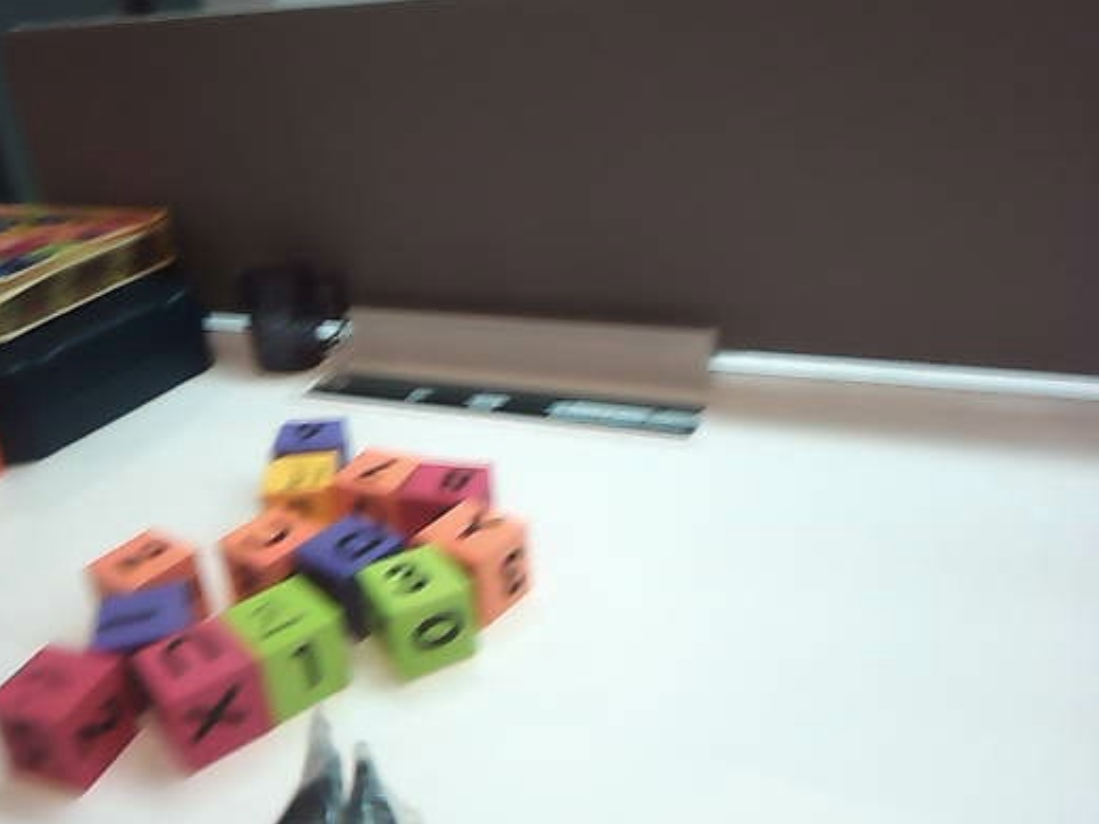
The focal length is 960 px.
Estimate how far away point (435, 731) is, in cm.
51.2
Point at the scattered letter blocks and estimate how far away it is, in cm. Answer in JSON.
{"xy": [299, 592], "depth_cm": 55.5}
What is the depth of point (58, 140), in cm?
108.9
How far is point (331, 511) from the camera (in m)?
0.67
